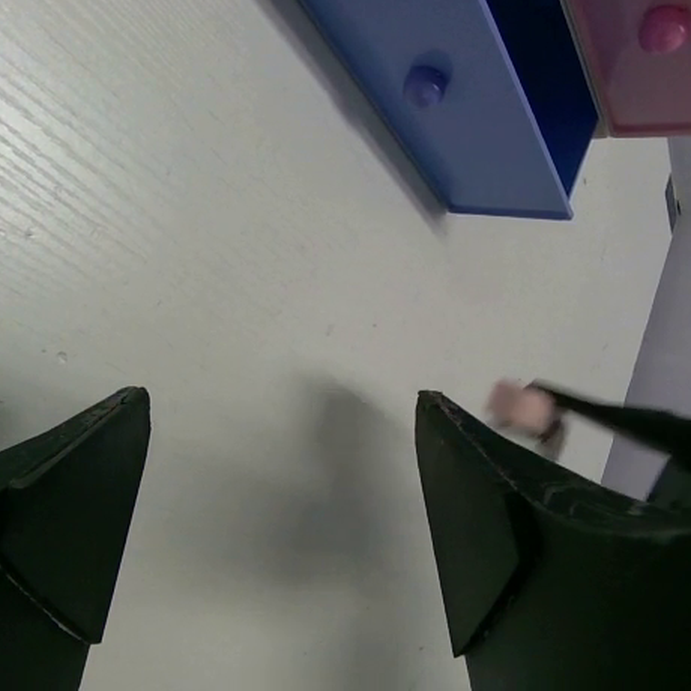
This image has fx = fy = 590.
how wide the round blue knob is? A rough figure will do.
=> The width across the round blue knob works out to 18 mm.
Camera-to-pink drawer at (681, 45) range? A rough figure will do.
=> The pink drawer at (681, 45) has a depth from the camera of 262 mm.
